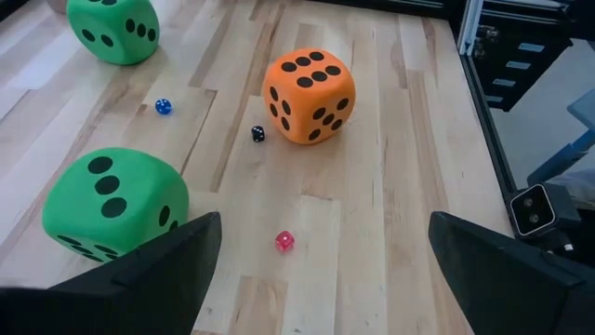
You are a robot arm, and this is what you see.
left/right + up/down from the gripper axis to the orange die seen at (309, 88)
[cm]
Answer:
Left 0.2 cm, up 2.9 cm.
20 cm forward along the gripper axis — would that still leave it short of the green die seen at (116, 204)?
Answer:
No.
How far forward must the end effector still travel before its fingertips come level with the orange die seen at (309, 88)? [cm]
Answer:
Approx. 21.7 cm.
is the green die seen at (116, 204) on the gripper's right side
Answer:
No.
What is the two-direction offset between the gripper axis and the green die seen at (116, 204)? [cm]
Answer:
Left 14.3 cm, down 4.1 cm.
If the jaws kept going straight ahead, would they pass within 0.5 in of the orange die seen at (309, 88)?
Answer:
No.
